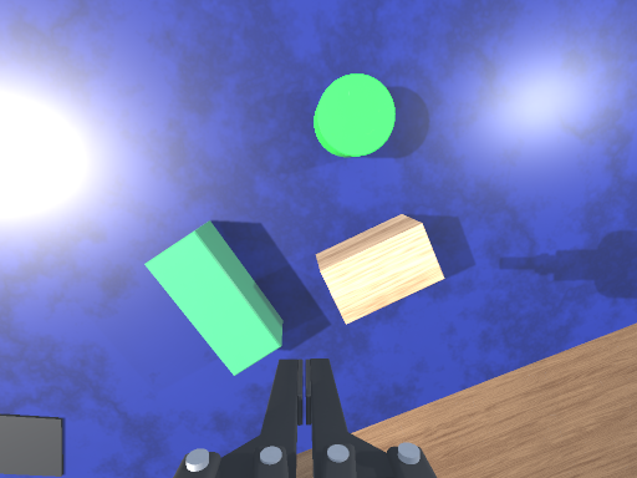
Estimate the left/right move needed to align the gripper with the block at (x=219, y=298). left 6.0 centimetres
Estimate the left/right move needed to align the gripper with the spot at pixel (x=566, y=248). right 23.7 centimetres
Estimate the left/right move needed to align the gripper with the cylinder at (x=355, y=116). right 3.6 centimetres
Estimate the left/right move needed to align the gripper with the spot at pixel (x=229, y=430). left 7.0 centimetres
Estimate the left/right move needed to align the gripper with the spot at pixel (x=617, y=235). right 28.4 centimetres
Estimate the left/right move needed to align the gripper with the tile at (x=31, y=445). left 24.3 centimetres
